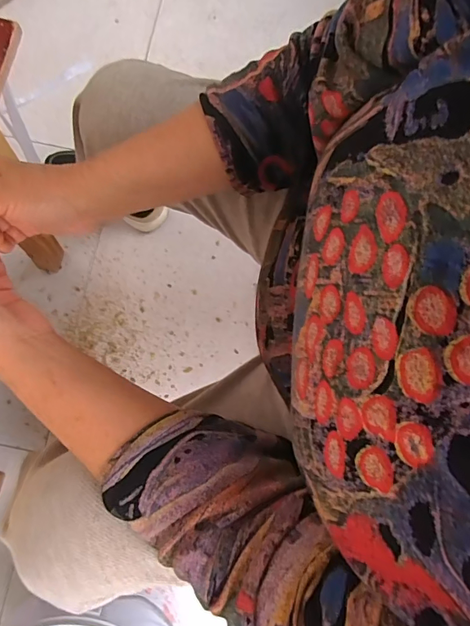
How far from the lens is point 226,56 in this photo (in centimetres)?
97.9

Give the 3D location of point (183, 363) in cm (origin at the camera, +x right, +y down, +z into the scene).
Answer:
(-10.6, 9.6, 81.4)

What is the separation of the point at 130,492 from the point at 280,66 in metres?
0.313

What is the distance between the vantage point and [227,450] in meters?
0.291

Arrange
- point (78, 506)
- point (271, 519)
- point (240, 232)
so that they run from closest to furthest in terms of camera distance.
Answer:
point (271, 519) < point (78, 506) < point (240, 232)

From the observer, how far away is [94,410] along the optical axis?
285 millimetres

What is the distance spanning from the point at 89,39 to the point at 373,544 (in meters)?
1.173

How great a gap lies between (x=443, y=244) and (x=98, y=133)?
33.4 cm

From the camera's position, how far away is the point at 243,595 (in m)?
0.240

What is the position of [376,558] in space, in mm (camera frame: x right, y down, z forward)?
(58, 104, 192)

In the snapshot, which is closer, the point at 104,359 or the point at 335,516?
the point at 335,516

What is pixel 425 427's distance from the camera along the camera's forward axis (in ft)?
0.572

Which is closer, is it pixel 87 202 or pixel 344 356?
pixel 344 356

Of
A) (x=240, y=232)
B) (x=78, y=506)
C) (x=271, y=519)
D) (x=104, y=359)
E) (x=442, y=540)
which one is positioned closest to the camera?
(x=442, y=540)

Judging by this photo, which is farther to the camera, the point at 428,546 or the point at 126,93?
the point at 126,93

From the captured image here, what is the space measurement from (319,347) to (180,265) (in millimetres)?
646

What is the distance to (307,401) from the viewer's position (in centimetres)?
22.9

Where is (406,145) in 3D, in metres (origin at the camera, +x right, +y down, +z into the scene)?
(0.076, -0.077, 0.197)

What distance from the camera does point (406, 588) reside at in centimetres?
17.8

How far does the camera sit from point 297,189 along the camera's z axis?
381mm

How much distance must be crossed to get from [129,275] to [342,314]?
0.664 m

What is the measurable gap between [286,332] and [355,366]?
0.148 m

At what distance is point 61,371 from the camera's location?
0.290 m
